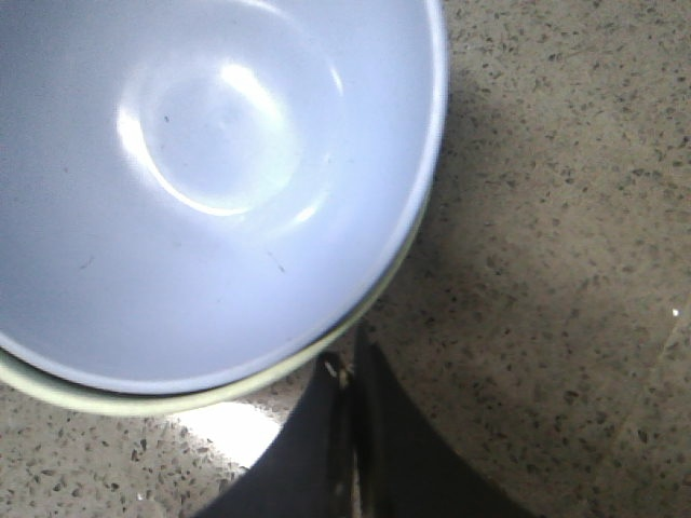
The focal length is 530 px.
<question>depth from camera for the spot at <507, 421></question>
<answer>155 millimeters.</answer>
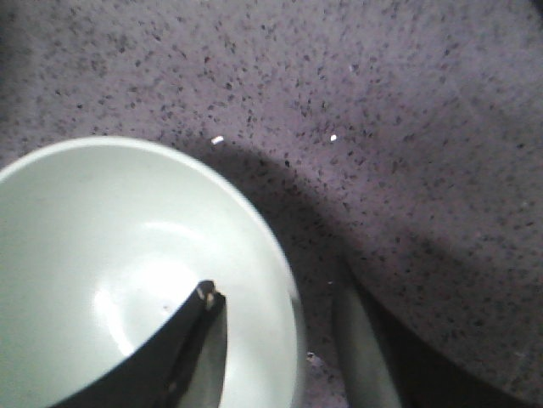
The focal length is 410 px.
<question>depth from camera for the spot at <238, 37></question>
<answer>186 millimeters.</answer>
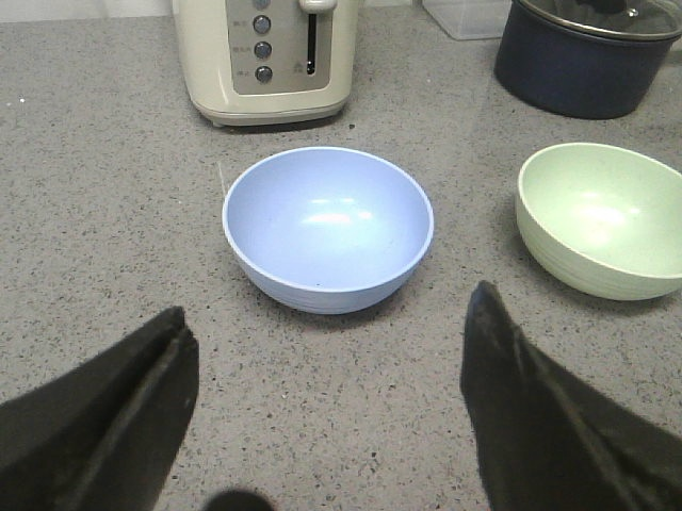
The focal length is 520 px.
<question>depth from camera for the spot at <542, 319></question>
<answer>351 millimeters.</answer>
